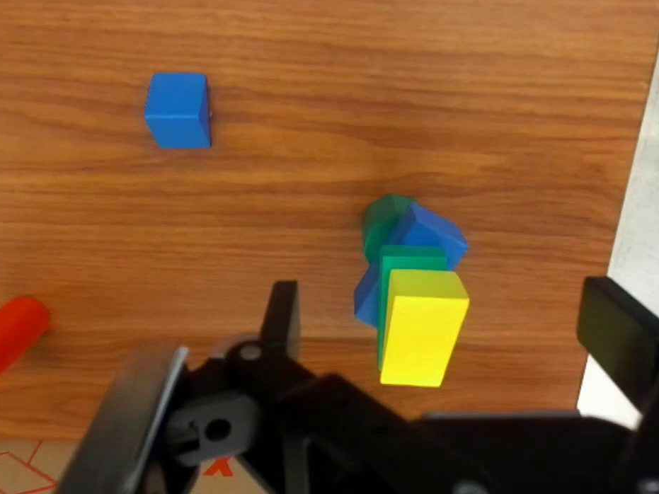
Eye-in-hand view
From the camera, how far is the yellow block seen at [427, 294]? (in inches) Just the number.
8.6
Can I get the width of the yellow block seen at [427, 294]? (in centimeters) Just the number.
3.2
